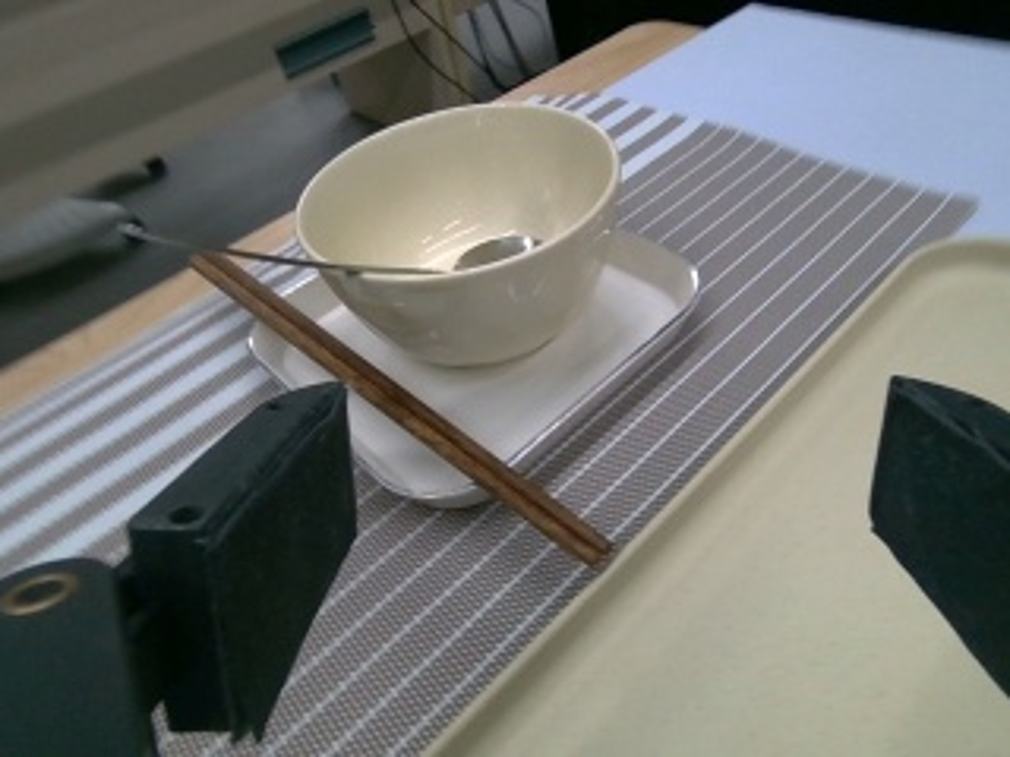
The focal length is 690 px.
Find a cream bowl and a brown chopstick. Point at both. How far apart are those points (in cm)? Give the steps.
Cream bowl: pixel (484, 171), depth ≈ 30.0 cm
Brown chopstick: pixel (257, 298), depth ≈ 29.5 cm
Offset across the image ≈ 11.2 cm
Depth offset = 30.0 - 29.5 = 0.5 cm
Straight-line distance = √(offset across the image² + depth offset²) = √(11.2² + 0.5²) = 11.2 cm
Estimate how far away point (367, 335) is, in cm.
30.0
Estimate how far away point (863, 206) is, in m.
0.316
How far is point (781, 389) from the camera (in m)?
0.229
